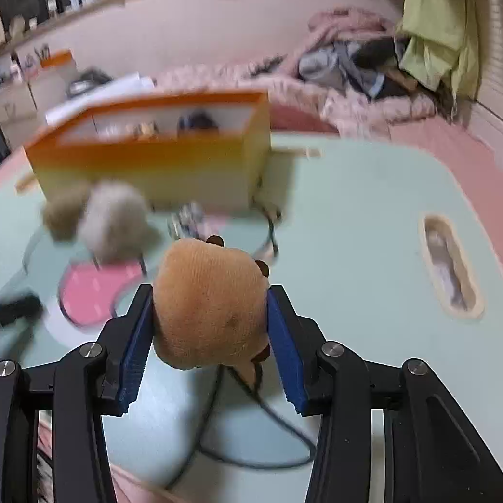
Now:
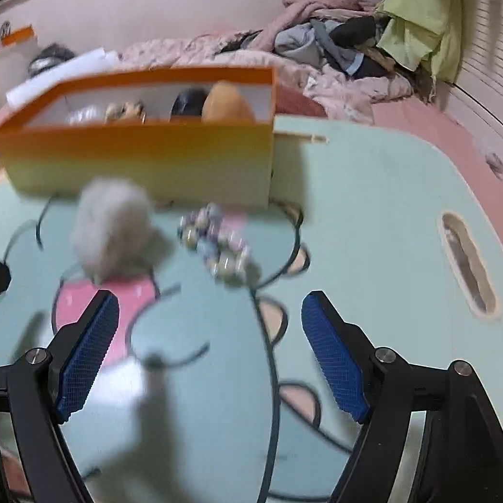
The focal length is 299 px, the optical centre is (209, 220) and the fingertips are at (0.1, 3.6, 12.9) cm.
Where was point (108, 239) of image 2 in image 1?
[108, 229]
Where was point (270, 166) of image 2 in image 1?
[252, 174]
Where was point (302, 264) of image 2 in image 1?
[270, 258]
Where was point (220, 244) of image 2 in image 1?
[198, 236]
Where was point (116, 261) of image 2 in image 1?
[115, 247]
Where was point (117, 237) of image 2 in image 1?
[116, 228]
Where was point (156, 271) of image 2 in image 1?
[145, 256]
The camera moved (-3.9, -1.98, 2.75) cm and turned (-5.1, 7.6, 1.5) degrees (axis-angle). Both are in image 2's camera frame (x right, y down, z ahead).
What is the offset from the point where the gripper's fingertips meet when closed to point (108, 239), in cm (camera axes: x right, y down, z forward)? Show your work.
In image 1: (108, 229)
Lens distortion: small
With the camera's turn undone = (108, 229) rotated by (5.1, -7.6, -1.5) degrees = (61, 205)
Parallax in x = 61 - 108 = -47 px
Pixels from centre = 61 - 209 = -148 px
Depth = (focal length * move right - pixels from centre * move ahead) / parallax = (299 * (-3.9) - (-148) * 2.75) / (-47) = (-1166.1 - (-407)) / (-47) = -759.1 / (-47) = 16.2 cm
Right of the camera ~ -5.8 cm
Down from the camera ~ 1.0 cm
Offset = (right, down, depth) - fingertips = (-5.8, 1.0, 16.2) - (0.1, 3.6, 12.9) = (-5.9, -2.6, 3.3) cm
If I closed now, would that point be between the fingertips? no
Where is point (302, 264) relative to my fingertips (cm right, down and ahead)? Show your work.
In image 1: (270, 258)
Lens distortion: small
With the camera's turn undone = (270, 258) rotated by (5.1, -7.6, -1.5) degrees = (230, 230)
Parallax in x = 230 - 302 = -72 px
Pixels from centre = 230 - 209 = 21 px
Depth = (focal length * move right - pixels from centre * move ahead) / parallax = (299 * (-3.9) - 21 * 2.75) / (-72) = (-1166.1 - 57.75) / (-72) = -1223.85 / (-72) = 17.0 cm
Right of the camera ~ 5.6 cm
Down from the camera ~ 2.6 cm
Offset = (right, down, depth) - fingertips = (5.6, 2.6, 17.0) - (0.1, 3.6, 12.9) = (5.5, -1.0, 4.1) cm
If I closed now, would that point be between the fingertips? no
